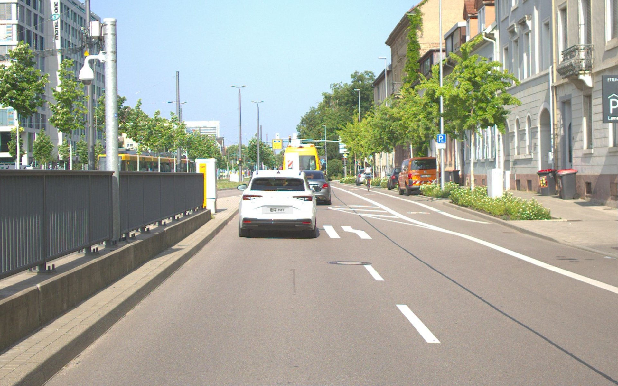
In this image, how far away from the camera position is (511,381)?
8.35 metres

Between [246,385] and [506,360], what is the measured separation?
2.47m

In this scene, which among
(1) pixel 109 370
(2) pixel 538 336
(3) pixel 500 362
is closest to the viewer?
(1) pixel 109 370

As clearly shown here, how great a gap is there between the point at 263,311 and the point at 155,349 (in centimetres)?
288

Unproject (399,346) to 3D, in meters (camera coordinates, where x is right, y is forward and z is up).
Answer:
(0.85, 10.06, -1.43)

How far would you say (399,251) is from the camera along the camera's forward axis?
73.7ft

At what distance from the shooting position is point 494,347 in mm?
10051

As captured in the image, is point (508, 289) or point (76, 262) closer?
point (76, 262)

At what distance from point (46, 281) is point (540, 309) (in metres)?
5.87

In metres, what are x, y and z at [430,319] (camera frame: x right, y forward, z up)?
(1.35, 12.09, -1.42)

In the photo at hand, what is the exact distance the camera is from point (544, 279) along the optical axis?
17.0 m

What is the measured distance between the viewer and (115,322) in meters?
10.6

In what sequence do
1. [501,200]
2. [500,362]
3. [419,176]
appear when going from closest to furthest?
[500,362] → [501,200] → [419,176]

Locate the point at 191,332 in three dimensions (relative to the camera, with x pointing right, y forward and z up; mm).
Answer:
(-1122, 10771, -1393)

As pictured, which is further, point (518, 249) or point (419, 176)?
point (419, 176)

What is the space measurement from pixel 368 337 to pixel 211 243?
1234 centimetres

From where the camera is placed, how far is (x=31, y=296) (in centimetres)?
901

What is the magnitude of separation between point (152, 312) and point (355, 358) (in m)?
3.43

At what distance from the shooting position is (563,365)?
9136 mm

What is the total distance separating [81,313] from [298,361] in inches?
109

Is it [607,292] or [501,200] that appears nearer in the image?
[607,292]

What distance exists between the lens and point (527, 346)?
10.2 m

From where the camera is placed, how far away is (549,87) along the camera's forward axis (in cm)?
4849
